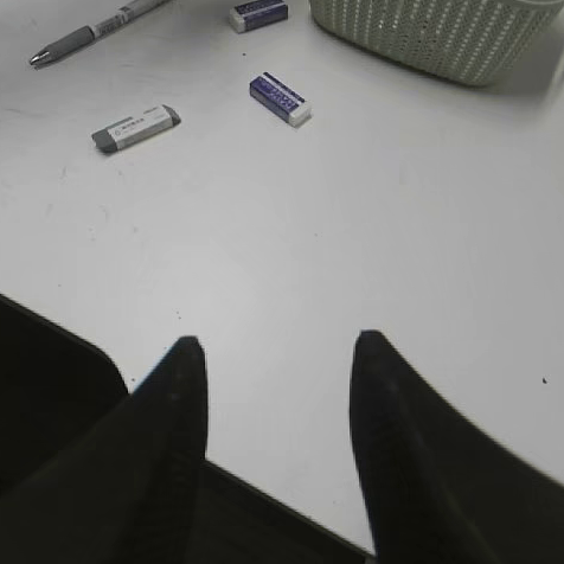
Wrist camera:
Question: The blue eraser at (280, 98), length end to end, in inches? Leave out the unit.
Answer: 2.1

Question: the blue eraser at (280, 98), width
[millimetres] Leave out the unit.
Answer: 22

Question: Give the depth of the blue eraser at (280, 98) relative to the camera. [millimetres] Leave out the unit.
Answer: 439

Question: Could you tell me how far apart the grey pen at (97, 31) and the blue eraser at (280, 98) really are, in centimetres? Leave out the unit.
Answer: 16.0

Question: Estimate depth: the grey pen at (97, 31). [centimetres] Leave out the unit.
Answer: 46.6

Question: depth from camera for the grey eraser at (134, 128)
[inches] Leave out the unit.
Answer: 16.3

